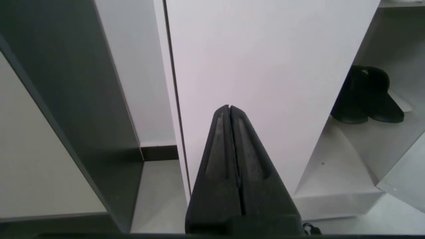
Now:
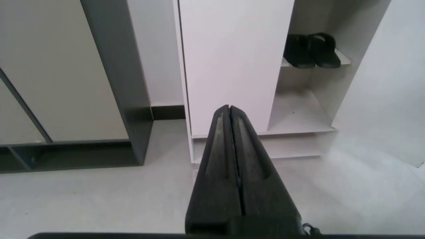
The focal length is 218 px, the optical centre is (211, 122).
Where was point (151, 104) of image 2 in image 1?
[141, 144]
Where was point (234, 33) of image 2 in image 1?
[258, 85]
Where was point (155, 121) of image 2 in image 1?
[146, 163]
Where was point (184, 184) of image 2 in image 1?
out of view
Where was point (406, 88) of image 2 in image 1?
out of view
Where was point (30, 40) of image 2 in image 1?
out of view
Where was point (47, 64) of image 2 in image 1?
out of view
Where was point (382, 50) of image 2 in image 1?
out of view
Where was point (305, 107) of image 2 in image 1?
[337, 155]
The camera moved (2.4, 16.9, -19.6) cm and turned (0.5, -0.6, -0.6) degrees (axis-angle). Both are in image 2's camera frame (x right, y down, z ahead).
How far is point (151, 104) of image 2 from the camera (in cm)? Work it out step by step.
Same point in image 1: (141, 144)
Lens distortion: small
Corrected for the turn = (141, 144) rotated by (-0.5, 0.6, 0.6) degrees = (143, 145)
Disparity in y = 145 - 104 = 41 px
Pixels from centre = 145 - 122 = 23 px
Depth = (focal length * move down - pixels from centre * move ahead) / disparity = (218 * 16.9 - 23 * (-19.6)) / 41 = (3684.2 - (-450.8)) / 41 = 4135 / 41 = 100.9 cm
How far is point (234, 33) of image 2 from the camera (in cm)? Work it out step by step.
Same point in image 1: (258, 85)
Lens distortion: small
Corrected for the turn = (258, 85) rotated by (-0.5, 0.6, 0.6) degrees = (261, 87)
Disparity in y = 87 - 33 = 54 px
Pixels from centre = 87 - 122 = -35 px
Depth = (focal length * move down - pixels from centre * move ahead) / disparity = (218 * 16.9 - (-35) * (-19.6)) / 54 = (3684.2 - 686) / 54 = 2998.2 / 54 = 55.5 cm
